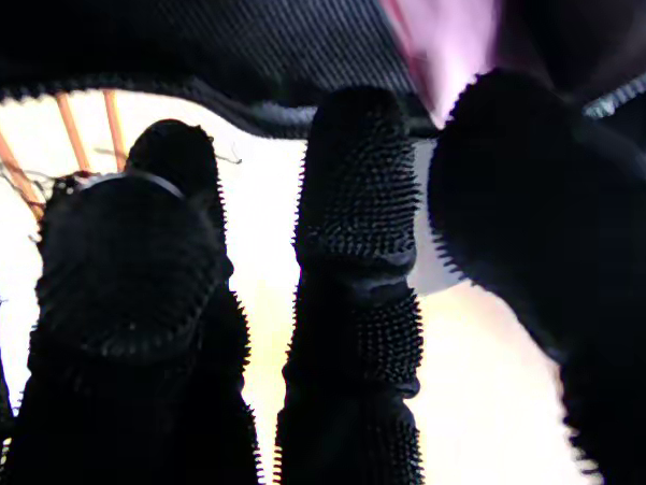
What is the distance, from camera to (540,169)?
0.079 meters

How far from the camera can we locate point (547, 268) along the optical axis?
73mm

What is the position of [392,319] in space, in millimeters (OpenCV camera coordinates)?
(11, 14, 111)

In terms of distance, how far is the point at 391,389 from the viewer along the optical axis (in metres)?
0.110

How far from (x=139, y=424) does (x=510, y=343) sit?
93.5 centimetres

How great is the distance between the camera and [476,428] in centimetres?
87.1

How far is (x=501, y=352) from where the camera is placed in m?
0.932

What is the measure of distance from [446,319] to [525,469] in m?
0.272

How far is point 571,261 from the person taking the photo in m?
0.071

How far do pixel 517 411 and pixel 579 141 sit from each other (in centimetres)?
93.3

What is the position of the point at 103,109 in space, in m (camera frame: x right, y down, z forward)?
(-0.199, -0.122, 0.506)

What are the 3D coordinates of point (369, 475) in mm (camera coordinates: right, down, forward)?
(7, 38, 100)

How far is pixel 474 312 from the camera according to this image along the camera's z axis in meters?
0.898

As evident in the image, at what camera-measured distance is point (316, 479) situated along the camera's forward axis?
99 mm

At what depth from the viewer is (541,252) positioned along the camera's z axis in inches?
2.91
